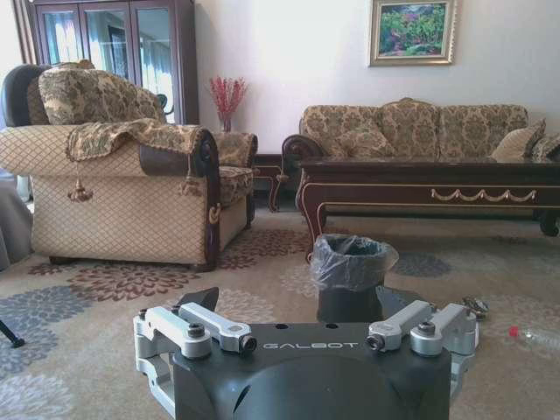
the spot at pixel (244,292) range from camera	141.4 centimetres
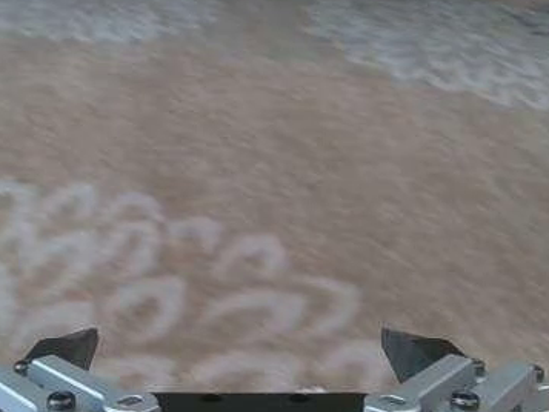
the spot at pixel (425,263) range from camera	38.2 centimetres
